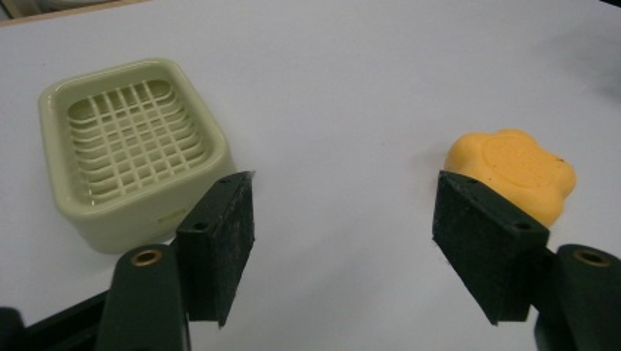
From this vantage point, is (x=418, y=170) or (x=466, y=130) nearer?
(x=418, y=170)

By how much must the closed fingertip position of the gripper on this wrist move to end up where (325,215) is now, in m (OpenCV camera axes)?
(-0.001, 0.015, 0.069)

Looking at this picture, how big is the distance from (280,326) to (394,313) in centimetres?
5.4

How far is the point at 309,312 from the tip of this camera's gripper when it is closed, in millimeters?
67

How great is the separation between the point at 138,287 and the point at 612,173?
0.280m

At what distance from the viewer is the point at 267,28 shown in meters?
0.323

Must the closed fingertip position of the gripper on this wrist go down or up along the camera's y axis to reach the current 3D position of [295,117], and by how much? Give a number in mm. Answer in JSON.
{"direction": "up", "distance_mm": 51}

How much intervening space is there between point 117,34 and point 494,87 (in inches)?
13.87

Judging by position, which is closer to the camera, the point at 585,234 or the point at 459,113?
the point at 585,234

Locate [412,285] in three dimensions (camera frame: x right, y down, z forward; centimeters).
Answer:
(5.1, 5.5, 15.8)

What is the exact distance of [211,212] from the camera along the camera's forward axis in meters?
0.076

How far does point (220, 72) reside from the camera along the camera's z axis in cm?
27.1

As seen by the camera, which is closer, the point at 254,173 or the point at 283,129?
the point at 254,173

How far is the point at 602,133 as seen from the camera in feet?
0.777

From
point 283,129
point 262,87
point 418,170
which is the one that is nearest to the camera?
point 418,170

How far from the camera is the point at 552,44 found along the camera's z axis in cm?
32.6

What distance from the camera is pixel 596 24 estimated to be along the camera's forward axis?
0.358 meters

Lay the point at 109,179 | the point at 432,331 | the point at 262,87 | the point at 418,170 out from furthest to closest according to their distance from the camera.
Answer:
the point at 262,87, the point at 418,170, the point at 109,179, the point at 432,331

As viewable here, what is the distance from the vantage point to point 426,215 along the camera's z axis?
185 millimetres

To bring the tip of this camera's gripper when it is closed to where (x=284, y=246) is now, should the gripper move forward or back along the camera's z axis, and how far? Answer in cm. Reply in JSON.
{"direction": "forward", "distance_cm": 5.6}

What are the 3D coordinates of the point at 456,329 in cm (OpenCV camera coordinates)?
(6.7, 7.1, 14.5)

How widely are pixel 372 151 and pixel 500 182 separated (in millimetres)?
80

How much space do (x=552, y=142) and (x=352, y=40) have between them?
0.637 ft

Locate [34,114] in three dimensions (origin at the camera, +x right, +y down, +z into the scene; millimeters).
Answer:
(-201, -44, 229)

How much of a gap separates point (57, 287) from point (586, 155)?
0.330 meters

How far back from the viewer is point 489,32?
0.336 m

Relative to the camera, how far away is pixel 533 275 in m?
0.069
